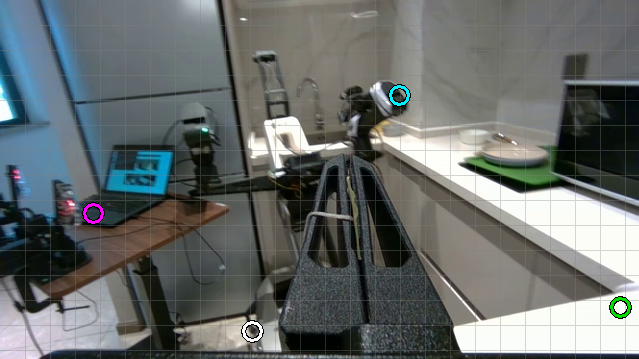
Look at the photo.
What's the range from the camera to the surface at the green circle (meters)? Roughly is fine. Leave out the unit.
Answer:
0.47
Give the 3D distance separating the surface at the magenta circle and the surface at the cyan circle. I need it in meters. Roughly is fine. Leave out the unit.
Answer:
1.17
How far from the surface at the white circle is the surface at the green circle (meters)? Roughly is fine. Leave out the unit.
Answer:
1.28
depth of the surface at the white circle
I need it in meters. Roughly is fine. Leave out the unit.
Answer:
1.41
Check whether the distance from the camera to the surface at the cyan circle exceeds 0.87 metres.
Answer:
yes
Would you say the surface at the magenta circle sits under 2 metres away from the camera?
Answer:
yes
